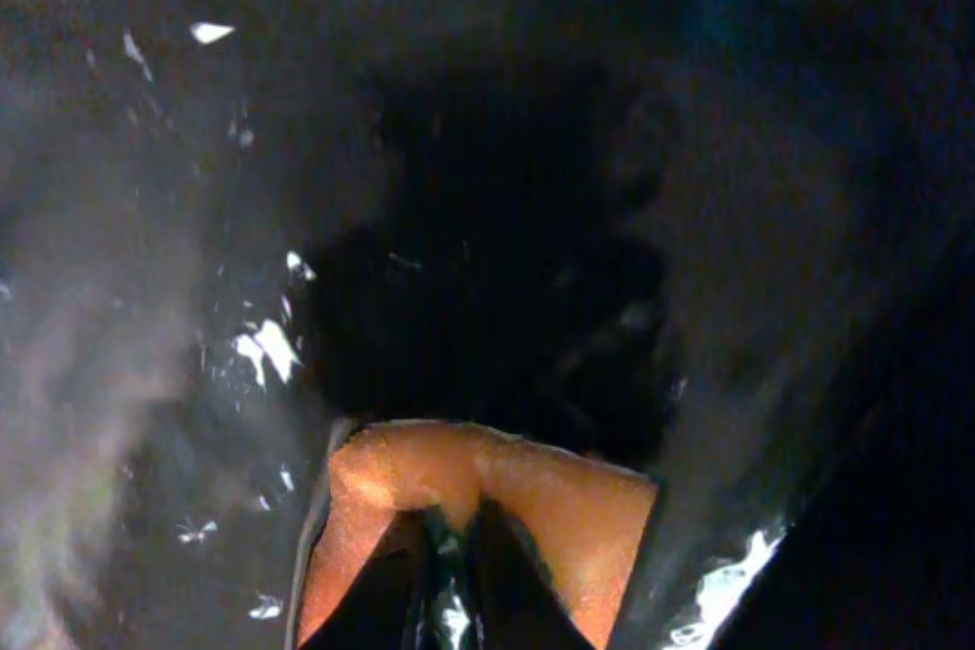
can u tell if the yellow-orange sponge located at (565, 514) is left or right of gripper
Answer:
Right
